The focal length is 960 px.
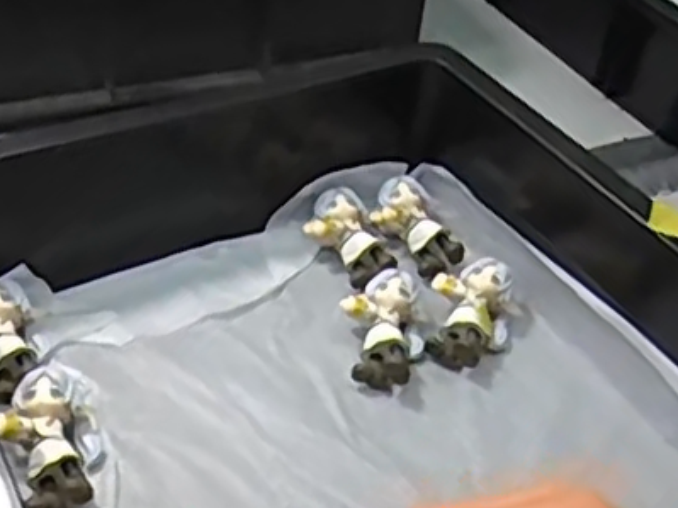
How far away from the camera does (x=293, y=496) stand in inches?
15.82

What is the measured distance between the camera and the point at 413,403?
0.45 meters

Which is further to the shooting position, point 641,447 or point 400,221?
point 400,221

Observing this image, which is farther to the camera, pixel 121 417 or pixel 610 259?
pixel 610 259

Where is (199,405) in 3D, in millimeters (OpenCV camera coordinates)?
(-62, 68, 431)

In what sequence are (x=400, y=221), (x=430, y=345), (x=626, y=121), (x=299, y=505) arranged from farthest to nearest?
(x=626, y=121), (x=400, y=221), (x=430, y=345), (x=299, y=505)

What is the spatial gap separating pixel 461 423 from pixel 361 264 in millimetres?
105

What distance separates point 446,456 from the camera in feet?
1.39

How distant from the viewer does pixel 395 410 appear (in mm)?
441

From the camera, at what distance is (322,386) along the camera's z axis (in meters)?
0.45

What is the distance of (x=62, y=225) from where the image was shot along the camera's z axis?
0.51 metres

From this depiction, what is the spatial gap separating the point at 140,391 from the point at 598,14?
15.09 inches

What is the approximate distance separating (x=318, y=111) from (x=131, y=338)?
6.82 inches

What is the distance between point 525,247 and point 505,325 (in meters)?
0.04

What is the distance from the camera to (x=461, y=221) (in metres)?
0.53

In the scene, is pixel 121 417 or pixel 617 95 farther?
pixel 617 95

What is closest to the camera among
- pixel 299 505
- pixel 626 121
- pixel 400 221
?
pixel 299 505

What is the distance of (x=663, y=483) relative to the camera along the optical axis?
1.385 ft

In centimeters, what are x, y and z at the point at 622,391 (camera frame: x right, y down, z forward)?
(13.2, 6.4, 45.1)

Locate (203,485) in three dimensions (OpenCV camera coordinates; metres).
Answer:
(-0.057, 0.096, 0.402)

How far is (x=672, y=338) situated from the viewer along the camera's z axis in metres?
0.49

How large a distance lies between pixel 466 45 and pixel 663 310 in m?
0.28

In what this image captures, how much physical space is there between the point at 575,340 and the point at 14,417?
260 mm
